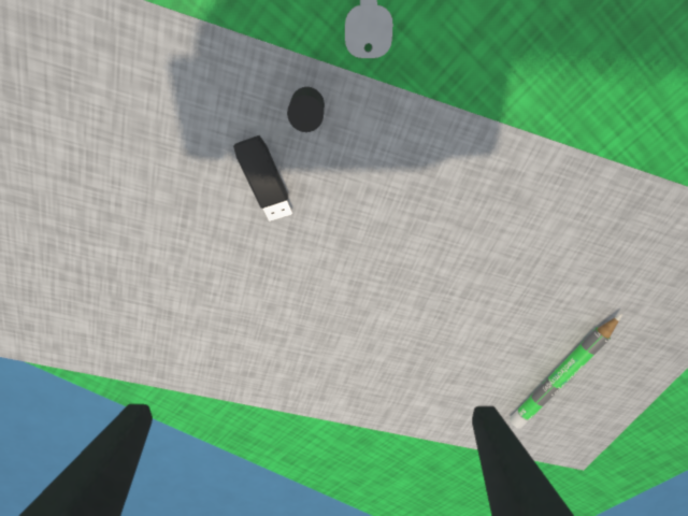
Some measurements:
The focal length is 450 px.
- What distance is the plug near [262, 176] from the camera at? [cm]
- 23.8 cm.
- Can you tell me whether the key near [368, 29] or the spot at pixel [210, 312] is closer to the camera?
- The key near [368, 29].
- Work out which of the cap near [305, 110] and the pen near [564, 372] is closer to the camera.
- The cap.
- distance camera the spot at pixel [170, 206]
[cm]
- 25.5 cm.
- Tell me if the spot at pixel [507, 170] is beyond 12 cm from the camera. True or false?
- True.
- Checking: how far is the spot at pixel [189, 67] from my camera right now? [cm]
- 21.5 cm.
- Taking 10 cm as the threshold, is the spot at pixel [289, 187] beyond it from the camera? True or false?
- True.
- Find the distance between the spot at pixel [443, 41] and the camera. [cm]
- 21.2 cm.
